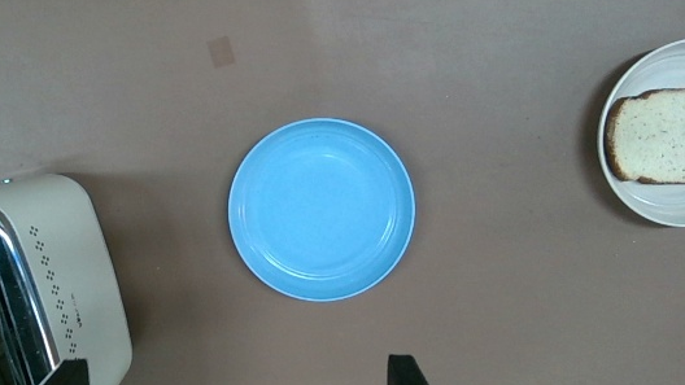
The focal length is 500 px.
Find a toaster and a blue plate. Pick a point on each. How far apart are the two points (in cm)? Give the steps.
Toaster: pixel (8, 262), depth ≈ 38.3 cm
Blue plate: pixel (323, 192), depth ≈ 54.7 cm
Difference across the image ≈ 26.2 cm
Depth difference = 54.7 - 38.3 = 16.4 cm
Total distance = √(difference across the image² + depth difference²) = √(26.2² + 16.4²) = 30.9 cm
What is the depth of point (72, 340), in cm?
42.5
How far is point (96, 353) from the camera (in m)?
0.463
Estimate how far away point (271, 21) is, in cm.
53.6
